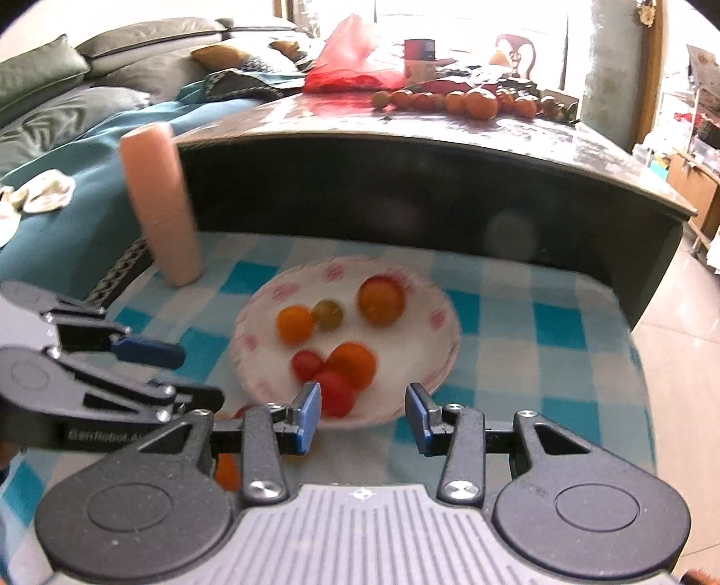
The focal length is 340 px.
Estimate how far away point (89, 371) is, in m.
0.110
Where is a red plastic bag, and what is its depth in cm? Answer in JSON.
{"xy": [343, 65], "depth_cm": 58.9}
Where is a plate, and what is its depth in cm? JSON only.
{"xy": [418, 348], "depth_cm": 27.0}
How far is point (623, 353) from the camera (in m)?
0.253
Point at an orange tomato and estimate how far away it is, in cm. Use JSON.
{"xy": [293, 321], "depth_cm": 26.9}
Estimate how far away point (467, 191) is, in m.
0.303
